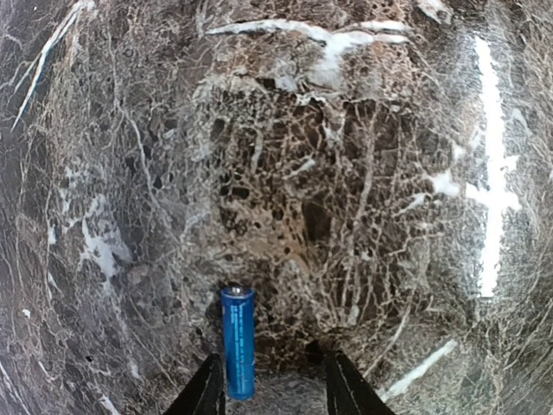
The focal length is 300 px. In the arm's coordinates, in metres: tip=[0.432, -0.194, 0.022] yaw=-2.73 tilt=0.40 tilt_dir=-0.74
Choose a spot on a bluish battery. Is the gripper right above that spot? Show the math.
Bluish battery: at (237, 298)
Going straight down, the gripper lands at: (279, 357)
Gap right in the picture ≈ -0.013 m
Gap up in the picture ≈ 0.024 m
Picture right, in the arm's axes = (cos(yaw), sin(yaw)) = (cos(-2.73), sin(-2.73)) = (-0.916, -0.400)
Picture up, in the arm's axes = (-sin(yaw), cos(yaw)) = (0.400, -0.916)
Move = gap right × picture right + gap up × picture up = -0.013 × (-0.916, -0.400) + 0.024 × (0.400, -0.916) = (0.022, -0.017) m
Goal = tip + move = (0.432, -0.194) + (0.022, -0.017) = (0.454, -0.211) m
Length of the move = √(0.022² + (-0.017)²) = 0.028 m
Lined up (within 0.02 m)? 0.028 ≥ 0.02, so no
